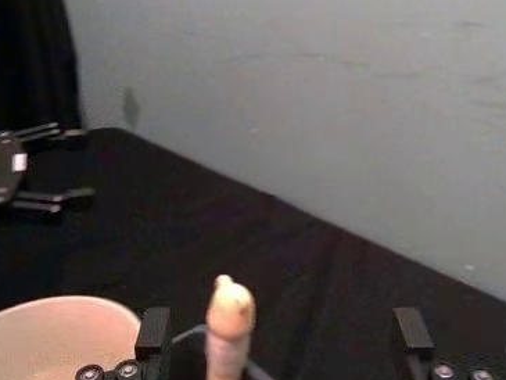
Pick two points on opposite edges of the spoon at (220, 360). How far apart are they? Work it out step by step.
True size ≈ 1.6 cm
Edges: (206, 358), (246, 364)
Size in the image = √((246 − 206)² + (364 − 358)²) = 40 px
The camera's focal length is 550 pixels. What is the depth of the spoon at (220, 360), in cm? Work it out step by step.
Depth = focal length × true size / size in the image = 550 × 1.6 / 40 = 22.0 cm
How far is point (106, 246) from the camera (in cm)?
57.9
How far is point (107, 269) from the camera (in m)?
0.539
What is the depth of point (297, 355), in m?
0.411
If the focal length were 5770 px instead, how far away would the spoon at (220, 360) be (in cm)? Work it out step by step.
Depth = focal length × true size / size in the image = 5770 × 1.6 / 40 = 230.8 cm
